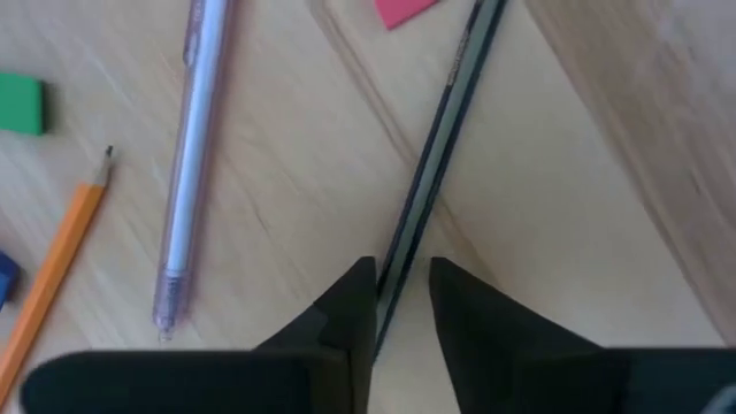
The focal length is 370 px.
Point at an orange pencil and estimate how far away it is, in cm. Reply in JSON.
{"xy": [90, 190], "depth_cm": 12.2}
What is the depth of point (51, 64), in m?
0.118
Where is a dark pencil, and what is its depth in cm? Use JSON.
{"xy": [476, 40], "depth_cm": 9.0}
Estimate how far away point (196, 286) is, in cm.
12.1
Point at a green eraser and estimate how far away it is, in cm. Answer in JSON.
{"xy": [21, 87], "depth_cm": 11.8}
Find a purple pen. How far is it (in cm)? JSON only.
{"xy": [196, 51], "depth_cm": 10.1}
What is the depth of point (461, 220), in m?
0.099
